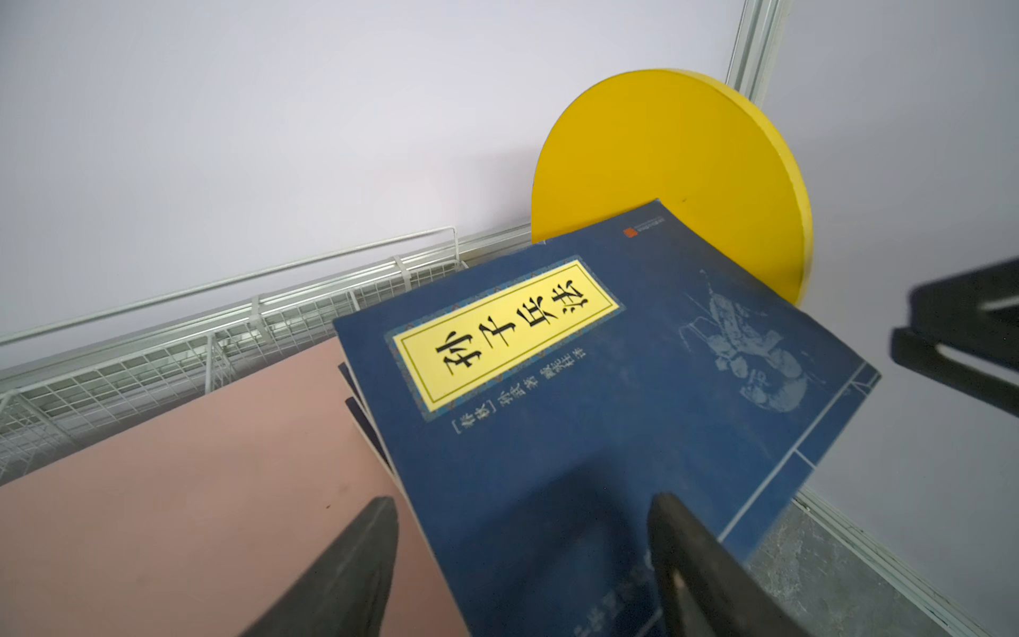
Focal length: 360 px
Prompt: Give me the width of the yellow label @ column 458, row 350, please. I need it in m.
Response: 0.031m

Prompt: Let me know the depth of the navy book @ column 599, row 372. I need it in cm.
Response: 13.6cm

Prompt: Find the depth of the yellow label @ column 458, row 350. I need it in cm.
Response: 13.4cm

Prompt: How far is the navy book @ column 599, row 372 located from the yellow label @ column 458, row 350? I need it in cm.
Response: 5.4cm

